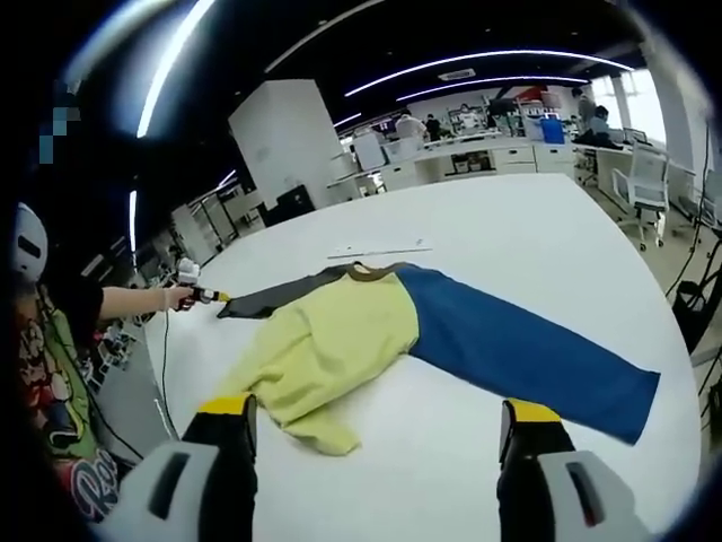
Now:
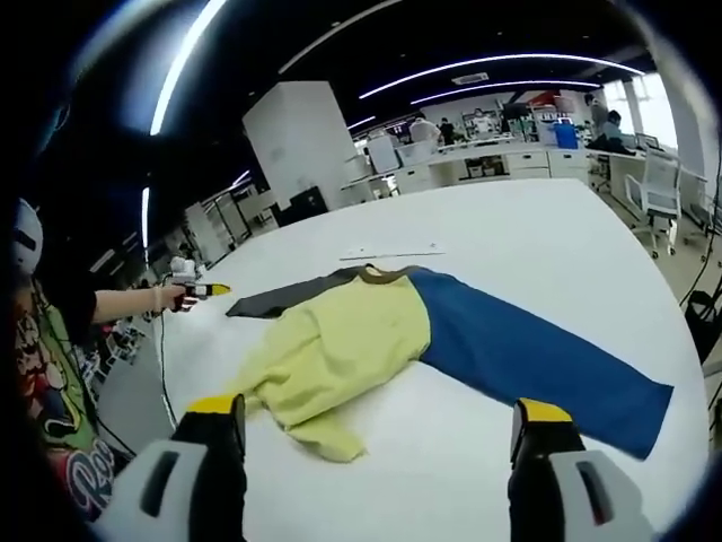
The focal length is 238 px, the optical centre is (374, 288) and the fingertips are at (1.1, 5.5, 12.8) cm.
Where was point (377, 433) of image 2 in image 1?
[370, 427]
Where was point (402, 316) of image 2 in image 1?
[390, 313]
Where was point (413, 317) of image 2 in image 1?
[401, 314]
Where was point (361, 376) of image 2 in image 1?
[352, 374]
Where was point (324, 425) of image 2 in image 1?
[318, 420]
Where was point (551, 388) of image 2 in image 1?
[541, 381]
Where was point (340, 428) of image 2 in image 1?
[333, 423]
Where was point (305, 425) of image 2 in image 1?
[300, 421]
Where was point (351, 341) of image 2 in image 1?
[341, 338]
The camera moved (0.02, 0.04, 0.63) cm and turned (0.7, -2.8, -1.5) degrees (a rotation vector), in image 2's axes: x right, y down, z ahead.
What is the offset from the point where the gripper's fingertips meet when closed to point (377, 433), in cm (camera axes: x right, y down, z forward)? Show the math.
Same point in image 1: (370, 427)
Lens distortion: too large to triangulate
Estimated depth ≈ 20.7 cm
Right of the camera ≈ 0.3 cm
Down from the camera ≈ 14.5 cm
Offset = (right, down, depth) − fingertips = (0.3, 14.5, 20.7) − (1.1, 5.5, 12.8) = (-0.8, 9.0, 7.9) cm
Would closing now pinch that exact spot? no
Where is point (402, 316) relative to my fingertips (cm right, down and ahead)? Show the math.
Same point in image 1: (390, 313)
Lens distortion: small
Corrected for the turn = (390, 313) rotated by (-0.7, 2.8, 1.5) degrees = (401, 317)
Disparity in x = 401 − 402 = -1 px, too small to triangulate
Estimated depth ≈ 33.4 cm
Right of the camera = (x − centre x) × depth / focal length = (402 − 374) × 33.4 / 238 = 3.9 cm
Down from the camera = (y − centre y) × depth / focal length = (316 − 288) × 33.4 / 238 = 3.9 cm
Offset = (right, down, depth) − fingertips = (3.9, 3.9, 33.4) − (1.1, 5.5, 12.8) = (2.8, -1.6, 20.6) cm
Would closing now pinch that exact spot? no
